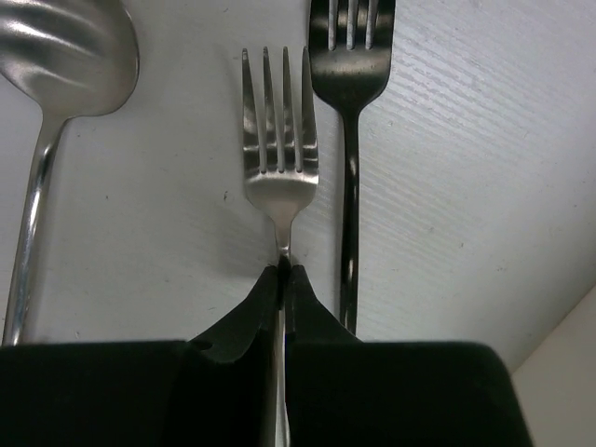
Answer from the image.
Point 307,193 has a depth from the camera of 0.132 m.
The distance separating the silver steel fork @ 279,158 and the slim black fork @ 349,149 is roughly 0.025 m.
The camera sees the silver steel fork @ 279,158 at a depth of 0.129 m.
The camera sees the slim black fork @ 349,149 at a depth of 0.129 m.
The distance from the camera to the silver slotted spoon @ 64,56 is 0.107 m.
